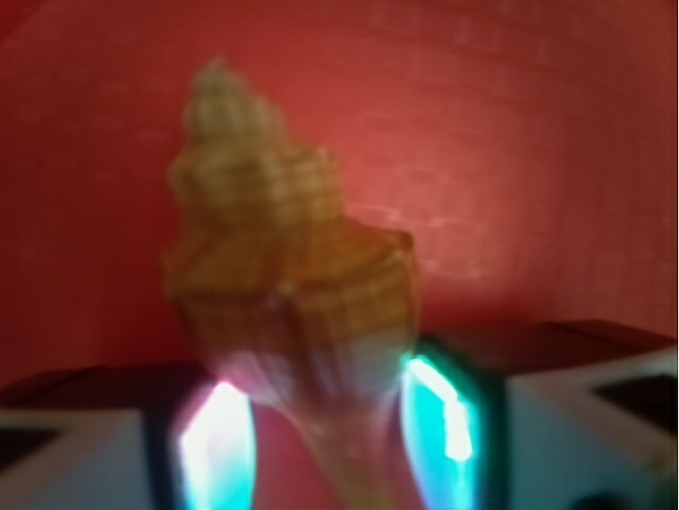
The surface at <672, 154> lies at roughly 7.7 cm from the camera.
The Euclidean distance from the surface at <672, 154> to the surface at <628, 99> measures 1.9 cm.
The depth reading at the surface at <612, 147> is 7.6 cm.
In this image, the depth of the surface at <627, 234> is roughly 7.8 cm.
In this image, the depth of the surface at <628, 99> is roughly 7.6 cm.
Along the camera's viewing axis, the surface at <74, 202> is 7.1 cm out.
